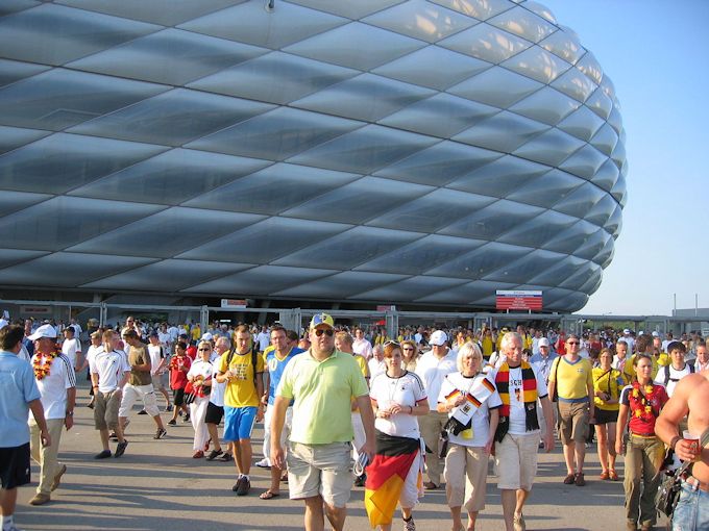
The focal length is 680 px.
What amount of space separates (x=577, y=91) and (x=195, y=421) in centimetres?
2863

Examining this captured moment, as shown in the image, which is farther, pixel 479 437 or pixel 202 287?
pixel 202 287

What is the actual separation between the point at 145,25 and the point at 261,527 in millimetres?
19986

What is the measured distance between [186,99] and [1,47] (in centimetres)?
551

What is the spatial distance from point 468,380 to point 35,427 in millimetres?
4035

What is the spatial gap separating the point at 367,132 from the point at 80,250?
1080 centimetres

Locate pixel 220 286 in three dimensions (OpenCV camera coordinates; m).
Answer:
(-4.81, 0.77, 24.38)

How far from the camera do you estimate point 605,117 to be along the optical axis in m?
34.4

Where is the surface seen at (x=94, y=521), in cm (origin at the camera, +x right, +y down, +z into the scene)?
(-209, 206, 547)

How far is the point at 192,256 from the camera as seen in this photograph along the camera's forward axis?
76.8ft

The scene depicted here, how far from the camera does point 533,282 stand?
31.6 meters

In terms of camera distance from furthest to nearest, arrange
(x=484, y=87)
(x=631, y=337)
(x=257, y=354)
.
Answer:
1. (x=484, y=87)
2. (x=631, y=337)
3. (x=257, y=354)

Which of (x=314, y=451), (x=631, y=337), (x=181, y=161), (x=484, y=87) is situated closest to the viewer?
(x=314, y=451)

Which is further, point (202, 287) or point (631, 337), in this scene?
point (202, 287)

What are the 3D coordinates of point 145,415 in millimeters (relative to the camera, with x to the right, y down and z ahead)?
(-3558, 2565, 11562)

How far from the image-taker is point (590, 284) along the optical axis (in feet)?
119

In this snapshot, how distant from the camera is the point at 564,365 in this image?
7582mm

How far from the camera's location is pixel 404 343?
759 cm

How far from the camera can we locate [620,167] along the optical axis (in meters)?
36.7

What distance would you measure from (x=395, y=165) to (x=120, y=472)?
20.0 meters

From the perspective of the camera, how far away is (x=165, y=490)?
6496mm

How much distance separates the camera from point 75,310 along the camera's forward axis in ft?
75.4
